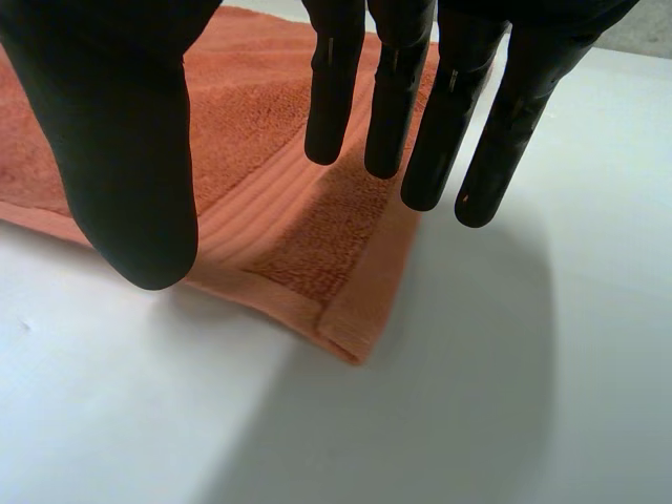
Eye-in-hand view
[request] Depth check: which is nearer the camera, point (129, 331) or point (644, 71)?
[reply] point (129, 331)
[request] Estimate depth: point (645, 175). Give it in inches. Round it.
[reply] 8
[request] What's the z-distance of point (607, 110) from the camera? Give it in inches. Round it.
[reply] 12
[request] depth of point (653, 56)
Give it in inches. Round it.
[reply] 21
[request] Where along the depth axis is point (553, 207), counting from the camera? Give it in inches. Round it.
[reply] 7
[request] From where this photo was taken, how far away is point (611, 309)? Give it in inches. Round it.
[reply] 5
